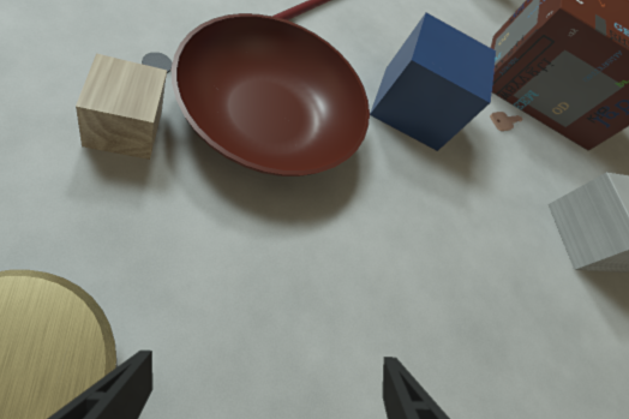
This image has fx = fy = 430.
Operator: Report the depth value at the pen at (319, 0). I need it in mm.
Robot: About 393 mm.
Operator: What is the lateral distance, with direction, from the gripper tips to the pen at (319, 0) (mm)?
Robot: Right 21 mm.
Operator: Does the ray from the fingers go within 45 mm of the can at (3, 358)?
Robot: No.
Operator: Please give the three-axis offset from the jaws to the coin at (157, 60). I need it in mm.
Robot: Left 96 mm; up 107 mm; forward 201 mm.
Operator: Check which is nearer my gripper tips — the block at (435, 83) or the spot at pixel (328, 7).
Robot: The block at (435, 83).
